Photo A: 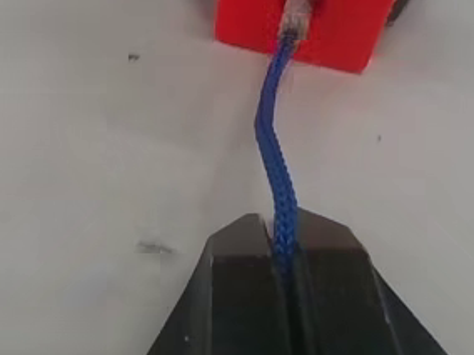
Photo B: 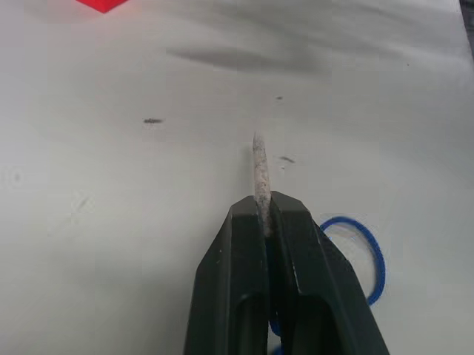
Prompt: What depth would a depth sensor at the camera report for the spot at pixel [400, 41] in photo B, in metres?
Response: 0.205 meters

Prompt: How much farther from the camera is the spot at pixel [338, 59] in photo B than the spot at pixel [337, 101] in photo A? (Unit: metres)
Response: 0.052 meters

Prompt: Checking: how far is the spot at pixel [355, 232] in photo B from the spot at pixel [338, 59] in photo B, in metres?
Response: 0.118 meters

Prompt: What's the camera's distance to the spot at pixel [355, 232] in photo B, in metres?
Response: 0.115 meters

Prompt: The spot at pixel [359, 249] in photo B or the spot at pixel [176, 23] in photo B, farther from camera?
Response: the spot at pixel [176, 23] in photo B

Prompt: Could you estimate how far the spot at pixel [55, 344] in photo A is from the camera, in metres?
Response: 0.102 meters

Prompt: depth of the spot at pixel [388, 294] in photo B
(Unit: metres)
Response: 0.104 meters

